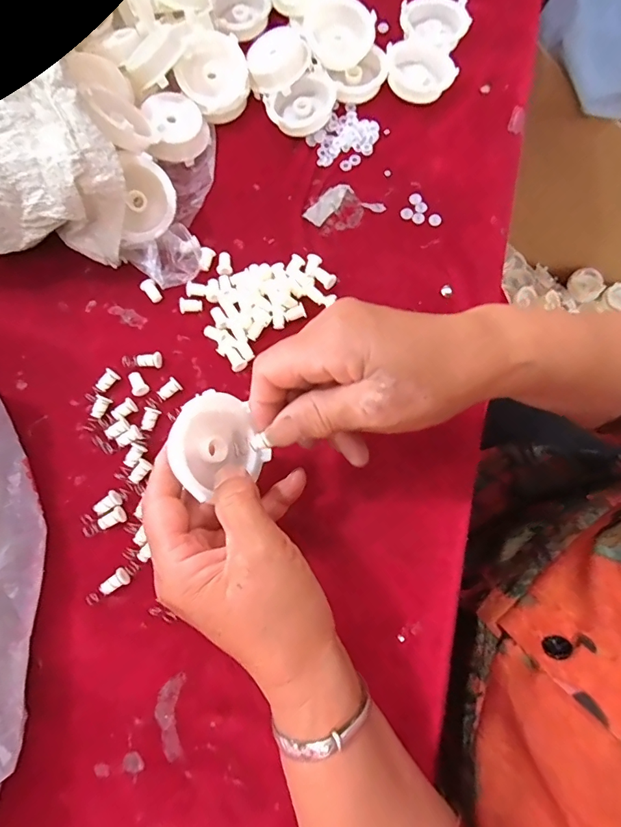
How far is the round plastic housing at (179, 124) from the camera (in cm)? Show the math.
Endpoints: (175, 92), (175, 164)
Real size ≈ 5.9 cm
Size in the image = 164 − 92 = 72 px
Focal length ≈ 430 px
Depth = focal length × real size / size in the image = 430 × 5.9 / 72 = 35.2 cm
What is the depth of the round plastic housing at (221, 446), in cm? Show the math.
Endpoints: (209, 390), (254, 480)
Real size ≈ 5.4 cm
Size in the image = √((254 − 209)² + (480 − 390)²) = 101 px
Depth = focal length × real size / size in the image = 430 × 5.4 / 101 = 23.0 cm
